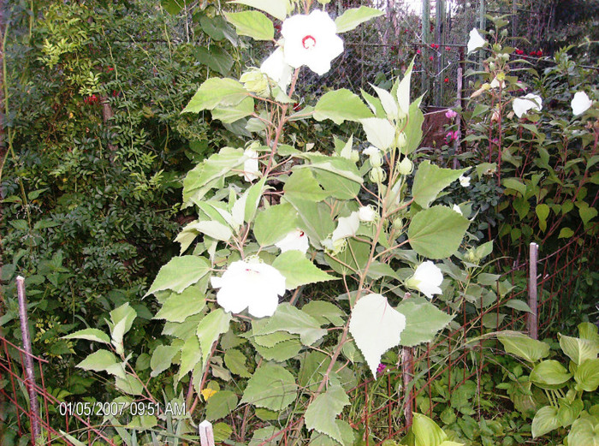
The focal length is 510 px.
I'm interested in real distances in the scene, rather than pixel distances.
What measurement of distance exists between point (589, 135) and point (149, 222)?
1.84m

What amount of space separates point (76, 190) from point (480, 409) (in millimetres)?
1633

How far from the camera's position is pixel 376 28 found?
4.77m

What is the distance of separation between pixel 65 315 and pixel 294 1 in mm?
1483

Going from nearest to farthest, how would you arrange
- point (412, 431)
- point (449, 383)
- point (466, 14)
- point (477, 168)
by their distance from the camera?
1. point (412, 431)
2. point (449, 383)
3. point (477, 168)
4. point (466, 14)

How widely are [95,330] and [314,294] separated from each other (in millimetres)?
1350

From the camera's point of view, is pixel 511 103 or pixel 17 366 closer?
pixel 17 366

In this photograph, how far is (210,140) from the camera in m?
1.92

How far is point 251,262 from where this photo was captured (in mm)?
782

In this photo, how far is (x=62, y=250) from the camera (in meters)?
1.84

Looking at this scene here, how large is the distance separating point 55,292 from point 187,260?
1175 mm

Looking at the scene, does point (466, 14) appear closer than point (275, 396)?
No

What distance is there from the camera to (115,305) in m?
1.82

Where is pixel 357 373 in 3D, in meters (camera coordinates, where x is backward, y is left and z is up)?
(-1.67, -0.19, -0.49)

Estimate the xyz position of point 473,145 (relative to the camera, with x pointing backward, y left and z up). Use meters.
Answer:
(-2.71, -0.93, 0.41)

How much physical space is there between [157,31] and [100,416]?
1442 mm

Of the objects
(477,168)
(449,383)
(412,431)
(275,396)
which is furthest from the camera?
(477,168)

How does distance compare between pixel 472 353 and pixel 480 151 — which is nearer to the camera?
pixel 472 353

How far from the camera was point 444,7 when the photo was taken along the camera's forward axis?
5820mm

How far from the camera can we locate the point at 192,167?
1995 millimetres

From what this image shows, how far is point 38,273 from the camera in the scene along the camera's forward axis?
1.75 metres

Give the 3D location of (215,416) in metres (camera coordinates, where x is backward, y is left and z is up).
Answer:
(-1.21, 0.20, -0.46)

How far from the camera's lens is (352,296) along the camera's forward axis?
1.06 metres
